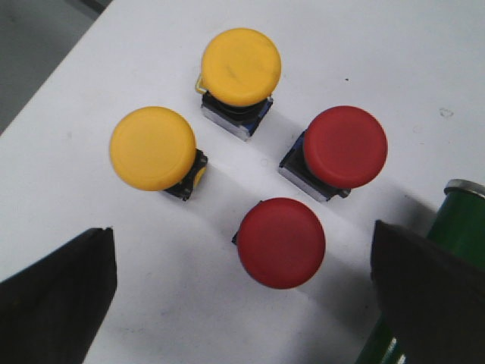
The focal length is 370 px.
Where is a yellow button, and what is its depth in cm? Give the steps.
Position in the image: (152, 148)
Endpoints: (110, 149), (195, 149)
Size in the image = 195 − 110 = 85 px
Physical size ≈ 3.7 cm
Distance from the camera = focal length × physical size ÷ size in the image = 370 × 3.7 ÷ 85 = 16.1 cm
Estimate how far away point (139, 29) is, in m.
0.252
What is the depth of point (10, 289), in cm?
6.6
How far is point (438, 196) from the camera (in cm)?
24.1
